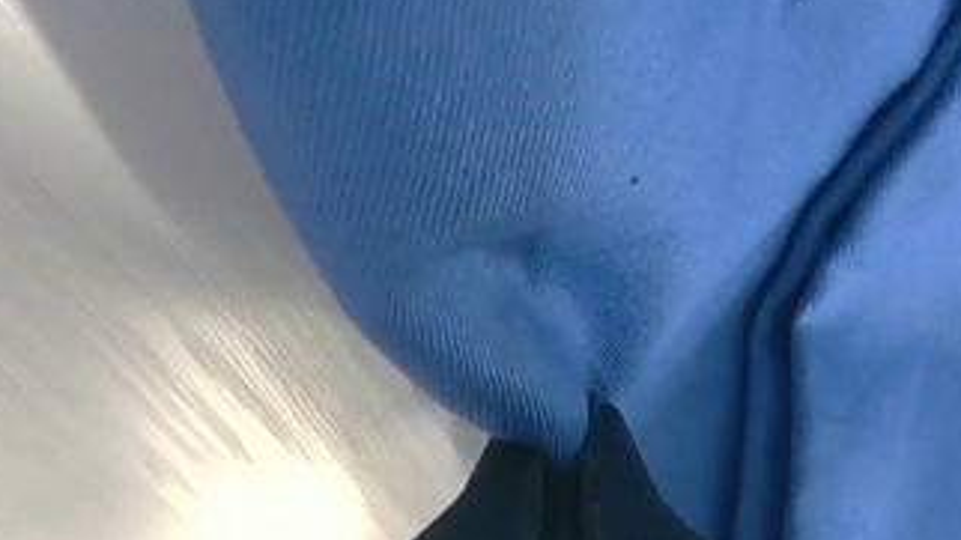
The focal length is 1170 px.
### Sideways adjustment for the blue cloth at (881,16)?
Around 3.8 centimetres right.

### Determine if the end effector, advanced 2 centimetres along its pointing direction, would still be short of the blue cloth. (Y/N)
Y.

